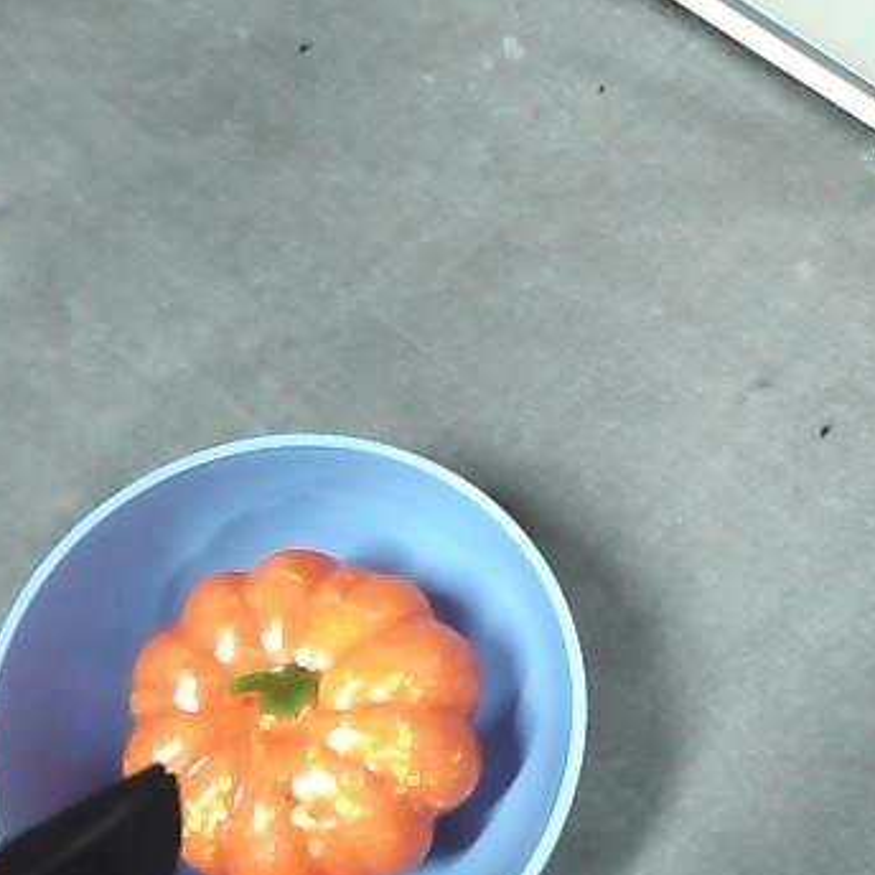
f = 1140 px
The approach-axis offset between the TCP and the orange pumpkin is 5 in.
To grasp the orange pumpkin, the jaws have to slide left.
